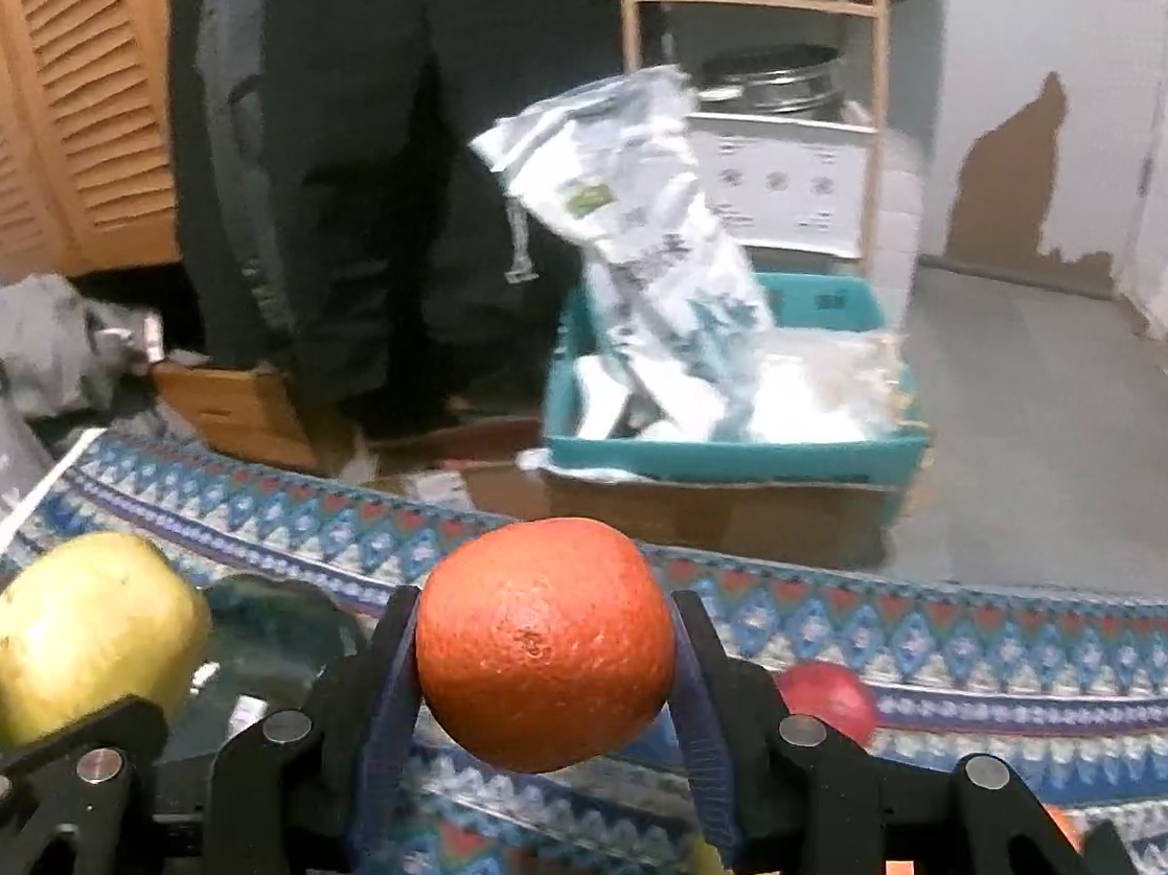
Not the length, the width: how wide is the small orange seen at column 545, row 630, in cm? 4.2
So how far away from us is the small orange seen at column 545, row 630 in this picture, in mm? 94
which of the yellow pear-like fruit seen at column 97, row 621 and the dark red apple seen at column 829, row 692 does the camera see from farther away dark red apple
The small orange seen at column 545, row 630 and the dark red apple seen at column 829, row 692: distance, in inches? 10.4
